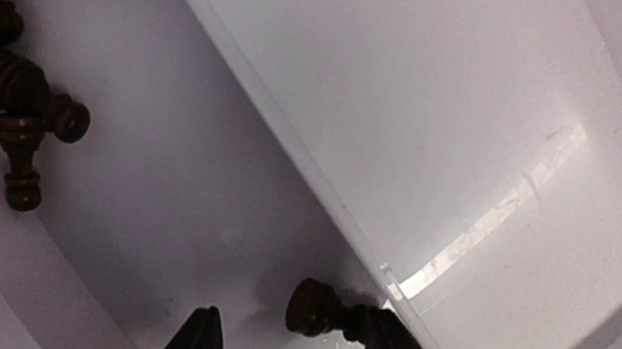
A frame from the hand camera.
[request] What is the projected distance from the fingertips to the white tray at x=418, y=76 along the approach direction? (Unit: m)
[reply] 0.036
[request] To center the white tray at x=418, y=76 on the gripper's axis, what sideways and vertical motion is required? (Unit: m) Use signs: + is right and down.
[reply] [+0.032, -0.052]
